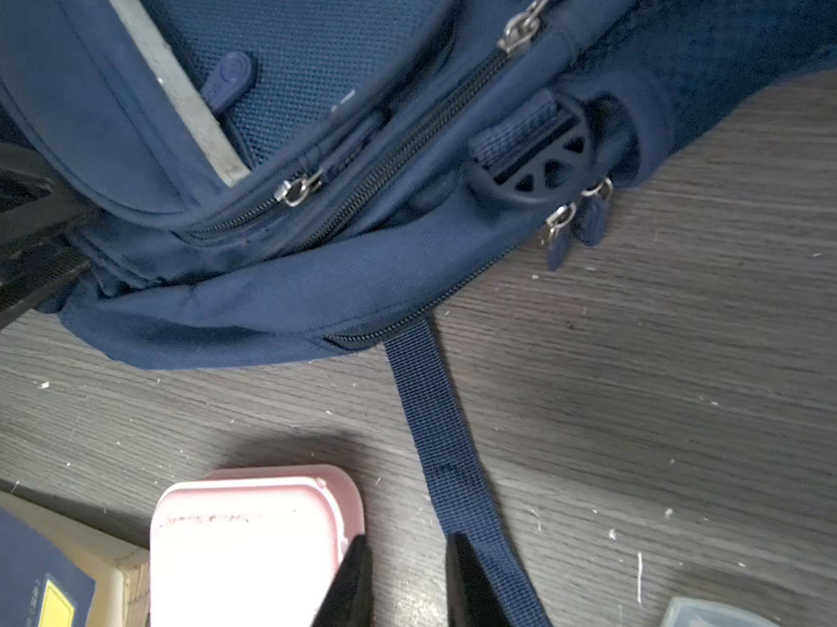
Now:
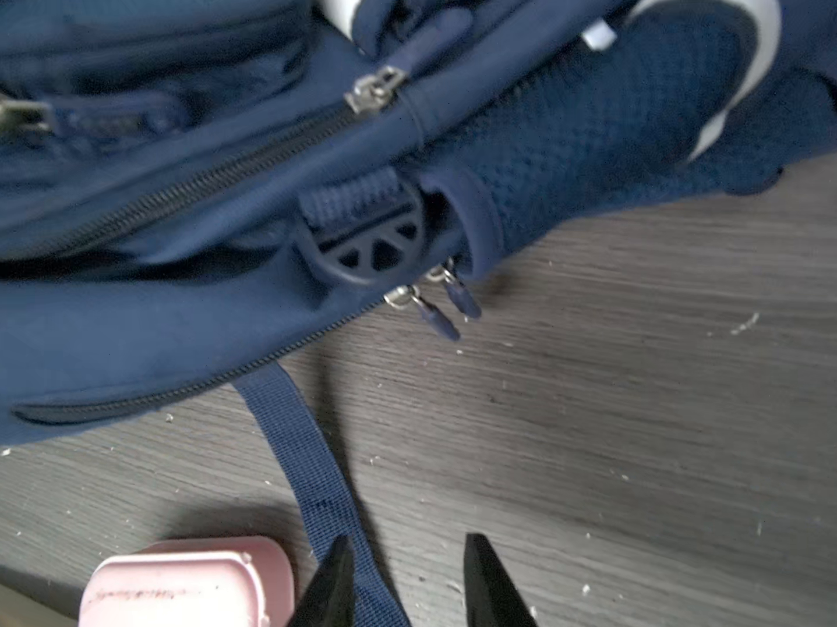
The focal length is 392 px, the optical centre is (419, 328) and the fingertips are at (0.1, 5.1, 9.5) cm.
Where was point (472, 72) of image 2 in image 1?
out of view
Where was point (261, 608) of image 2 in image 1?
[340, 531]
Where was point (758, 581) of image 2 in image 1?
out of view
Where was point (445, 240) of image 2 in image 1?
[612, 146]
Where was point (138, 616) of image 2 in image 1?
[213, 537]
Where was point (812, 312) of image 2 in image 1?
out of view
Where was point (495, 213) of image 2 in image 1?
[668, 105]
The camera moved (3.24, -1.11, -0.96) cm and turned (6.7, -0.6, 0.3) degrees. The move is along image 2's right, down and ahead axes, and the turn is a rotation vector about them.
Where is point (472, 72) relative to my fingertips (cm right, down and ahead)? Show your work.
Match in image 1: out of view, so can't triangulate
Estimated depth ≈ 9.9 cm
Right of the camera ≈ 1.3 cm
Down from the camera ≈ -6.0 cm
Offset = (right, down, depth) - fingertips = (1.3, -6.0, 9.9) - (0.1, 5.1, 9.5) = (1.2, -11.1, 0.4) cm
Is that point where the fingertips would close? no
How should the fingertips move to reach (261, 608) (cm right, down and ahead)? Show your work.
Match in image 1: (340, 531)
Lens distortion: small
With the camera's turn undone = (340, 531) rotated by (-6.7, 0.6, -0.3) degrees = (340, 593)
Shift in x = 340 - 261 = 79 px
Pixels from centre = 340 - 419 = -79 px
Depth = (focal length × move right - pixels from centre × move ahead) / shift = (392 × 3.24 - (-79) × (-0.96)) / 79 = (1270.08 - 75.84) / 79 = 1194.24 / 79 = 15.1 cm
Right of the camera ≈ -6.1 cm
Down from the camera ≈ 10.1 cm
Offset = (right, down, depth) - fingertips = (-6.1, 10.1, 15.1) - (0.1, 5.1, 9.5) = (-6.2, 5.0, 5.6) cm
Is that point where the fingertips would close? no
